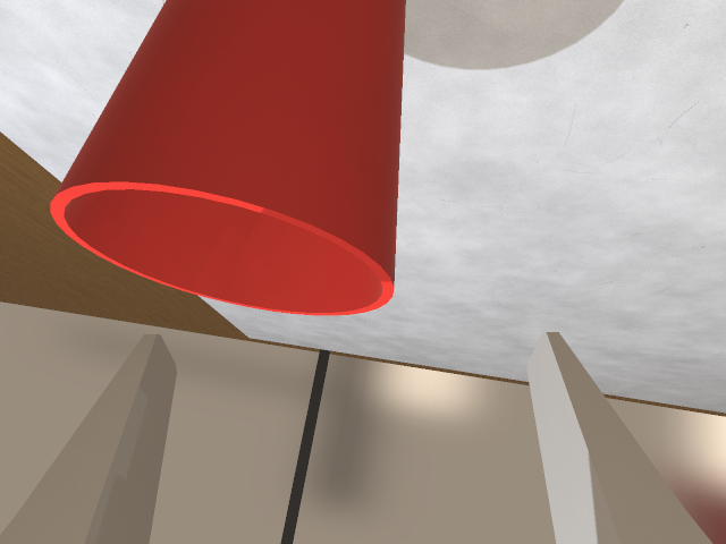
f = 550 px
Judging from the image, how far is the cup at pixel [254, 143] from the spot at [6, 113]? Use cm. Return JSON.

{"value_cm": 29.6}

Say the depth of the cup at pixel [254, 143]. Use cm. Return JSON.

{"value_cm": 11.1}

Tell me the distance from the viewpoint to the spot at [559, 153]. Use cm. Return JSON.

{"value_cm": 26.8}

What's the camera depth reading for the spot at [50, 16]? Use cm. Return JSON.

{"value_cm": 23.8}

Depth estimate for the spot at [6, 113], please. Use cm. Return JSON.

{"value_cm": 32.7}

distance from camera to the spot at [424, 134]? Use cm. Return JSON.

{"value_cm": 27.2}

